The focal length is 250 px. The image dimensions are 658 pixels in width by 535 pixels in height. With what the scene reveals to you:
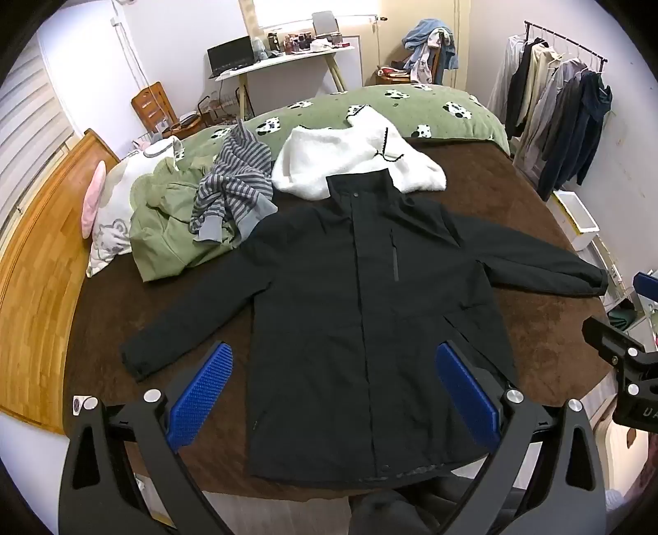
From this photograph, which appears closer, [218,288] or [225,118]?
[218,288]

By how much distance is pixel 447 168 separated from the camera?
776mm

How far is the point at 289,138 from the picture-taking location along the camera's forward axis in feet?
2.49

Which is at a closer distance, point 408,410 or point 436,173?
point 408,410

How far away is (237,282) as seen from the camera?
2.018 ft

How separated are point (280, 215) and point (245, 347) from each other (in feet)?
1.18

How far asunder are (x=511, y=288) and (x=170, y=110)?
2642 millimetres

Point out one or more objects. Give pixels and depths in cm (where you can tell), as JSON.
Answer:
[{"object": "green garment", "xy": [172, 230], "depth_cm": 64.3}, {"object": "green cow-print duvet", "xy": [411, 110], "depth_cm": 79.2}, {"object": "large black jacket", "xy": [362, 312], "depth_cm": 53.4}, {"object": "wooden headboard", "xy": [41, 246]}, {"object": "brown bed cover", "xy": [534, 329], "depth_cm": 44.5}, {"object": "clothes rack", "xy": [567, 115]}]

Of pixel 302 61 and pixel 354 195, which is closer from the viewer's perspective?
pixel 354 195

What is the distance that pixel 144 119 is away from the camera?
1.32 meters

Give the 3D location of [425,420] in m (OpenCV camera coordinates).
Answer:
(0.176, 0.275, 0.389)

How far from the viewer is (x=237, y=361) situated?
1.719ft

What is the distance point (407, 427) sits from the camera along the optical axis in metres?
0.39

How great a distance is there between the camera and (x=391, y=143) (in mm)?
753

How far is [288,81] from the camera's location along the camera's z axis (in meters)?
1.65

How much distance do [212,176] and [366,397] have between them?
26.66 inches

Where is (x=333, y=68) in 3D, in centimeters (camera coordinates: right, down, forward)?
(2.5, -159.6, 148.9)

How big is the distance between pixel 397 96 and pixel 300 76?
4.324ft
